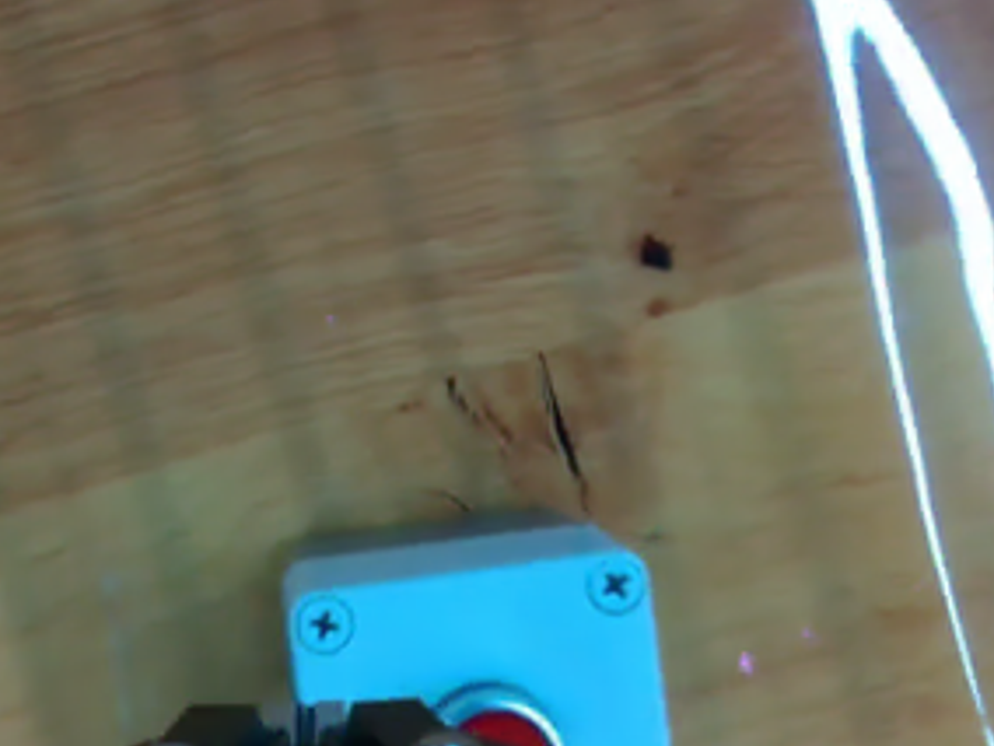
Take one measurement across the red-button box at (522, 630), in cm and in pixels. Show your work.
True size ~ 8.0 cm
Endpoints: (283, 576), (659, 661)
Apparent size = sqrt((659 - 283)**2 + (661 - 576)**2) = 385 px
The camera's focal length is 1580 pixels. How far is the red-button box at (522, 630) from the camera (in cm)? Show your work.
Depth = focal length * true size / apparent size = 1580 * 8.0 / 385 = 32.8 cm
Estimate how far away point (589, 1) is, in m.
0.41
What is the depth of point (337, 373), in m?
0.40
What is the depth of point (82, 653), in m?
0.40
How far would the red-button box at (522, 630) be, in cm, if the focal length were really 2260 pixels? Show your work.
Depth = focal length * true size / apparent size = 2260 * 8.0 / 385 = 47.0 cm
